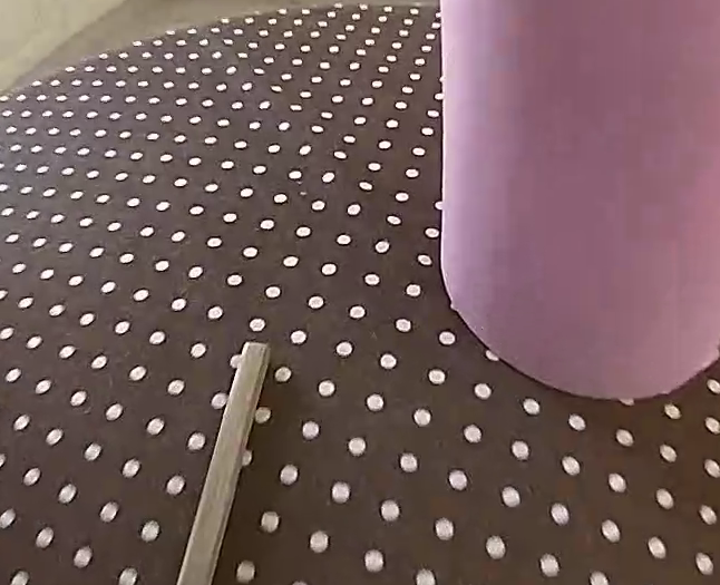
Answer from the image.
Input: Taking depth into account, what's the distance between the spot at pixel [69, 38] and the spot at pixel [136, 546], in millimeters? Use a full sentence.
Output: The actual distance between the spot at pixel [69, 38] and the spot at pixel [136, 546] is close to 1934 millimeters.
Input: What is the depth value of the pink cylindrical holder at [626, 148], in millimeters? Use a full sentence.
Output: Relative to the camera, the pink cylindrical holder at [626, 148] sits at a depth of 111 millimeters.
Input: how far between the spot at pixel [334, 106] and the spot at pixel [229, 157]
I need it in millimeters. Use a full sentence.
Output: Going straight from the spot at pixel [334, 106] to the spot at pixel [229, 157] covers 43 millimeters.
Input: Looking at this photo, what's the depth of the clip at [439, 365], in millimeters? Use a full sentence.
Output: I don't see a clip.
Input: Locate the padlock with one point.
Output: I can't answer that: there isn't a padlock in the photo.
